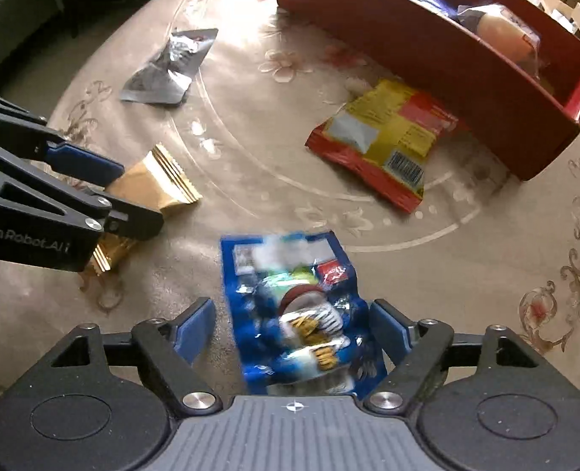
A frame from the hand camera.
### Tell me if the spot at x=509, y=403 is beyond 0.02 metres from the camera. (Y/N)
Y

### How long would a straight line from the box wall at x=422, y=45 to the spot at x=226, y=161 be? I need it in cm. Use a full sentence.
The distance from the box wall at x=422, y=45 to the spot at x=226, y=161 is 15.5 centimetres.

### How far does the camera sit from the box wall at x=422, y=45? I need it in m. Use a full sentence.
Along the camera's viewing axis, the box wall at x=422, y=45 is 0.174 metres out.

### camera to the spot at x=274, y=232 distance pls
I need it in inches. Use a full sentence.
The distance between the lens and the spot at x=274, y=232 is 6.7 inches.

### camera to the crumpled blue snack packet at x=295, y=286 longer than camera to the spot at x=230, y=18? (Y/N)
N

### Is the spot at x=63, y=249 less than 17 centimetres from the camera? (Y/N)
Y

